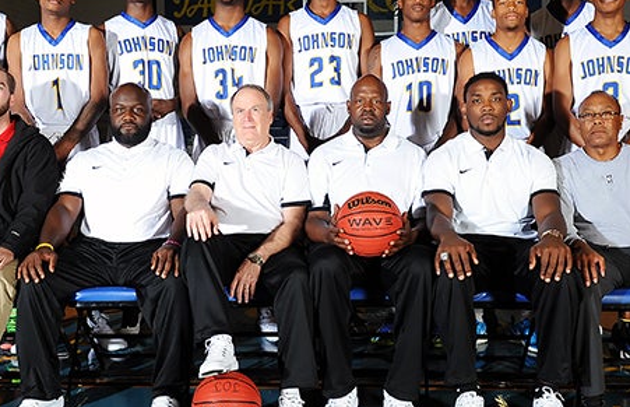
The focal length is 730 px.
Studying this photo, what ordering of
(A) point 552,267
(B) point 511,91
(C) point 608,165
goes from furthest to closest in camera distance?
(B) point 511,91, (C) point 608,165, (A) point 552,267

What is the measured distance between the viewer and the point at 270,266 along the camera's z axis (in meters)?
2.77

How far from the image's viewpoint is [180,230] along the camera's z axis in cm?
293

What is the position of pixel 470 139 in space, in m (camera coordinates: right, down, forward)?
(0.65, -0.27, 3.06)

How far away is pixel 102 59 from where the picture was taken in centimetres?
387

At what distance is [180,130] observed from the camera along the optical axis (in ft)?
13.4

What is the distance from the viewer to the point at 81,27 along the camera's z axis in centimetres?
393

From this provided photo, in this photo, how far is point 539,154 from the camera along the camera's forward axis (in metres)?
3.01

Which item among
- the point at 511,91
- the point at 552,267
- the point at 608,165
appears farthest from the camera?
the point at 511,91

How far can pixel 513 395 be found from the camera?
9.63 ft

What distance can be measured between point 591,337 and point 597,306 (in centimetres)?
12

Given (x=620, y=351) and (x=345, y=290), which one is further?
(x=620, y=351)

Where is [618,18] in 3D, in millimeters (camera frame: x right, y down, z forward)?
(1525, -928, 3679)

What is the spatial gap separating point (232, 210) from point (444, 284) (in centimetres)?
99

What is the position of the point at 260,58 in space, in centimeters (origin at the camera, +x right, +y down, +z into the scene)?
(-29, -77, 388)

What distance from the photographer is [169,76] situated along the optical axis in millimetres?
4029

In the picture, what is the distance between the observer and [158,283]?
2.73 meters

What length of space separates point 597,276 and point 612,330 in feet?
3.87

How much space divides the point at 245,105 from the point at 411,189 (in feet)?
2.62

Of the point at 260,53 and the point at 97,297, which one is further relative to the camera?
the point at 260,53

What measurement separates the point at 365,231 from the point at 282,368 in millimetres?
586

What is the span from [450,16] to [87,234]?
8.02 feet
